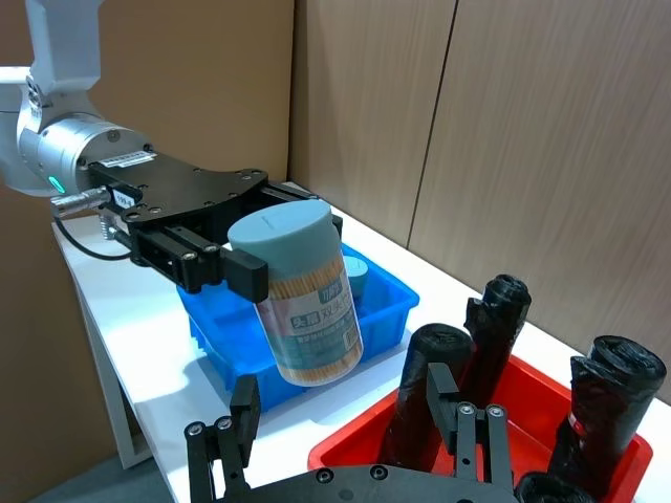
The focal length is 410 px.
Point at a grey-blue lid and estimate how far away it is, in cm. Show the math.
Position in the image: (285, 239)
Edge pixels: (248, 251), (334, 228)
Span in pixels = sqrt((334 - 248)^2 + (251 - 228)^2) = 89 px
Real span: about 3.8 cm
Depth = focal length * real span / span in pixels = 410 * 3.8 / 89 = 17.5 cm
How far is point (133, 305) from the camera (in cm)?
53.9
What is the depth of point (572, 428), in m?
0.332
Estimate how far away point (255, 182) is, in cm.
23.0
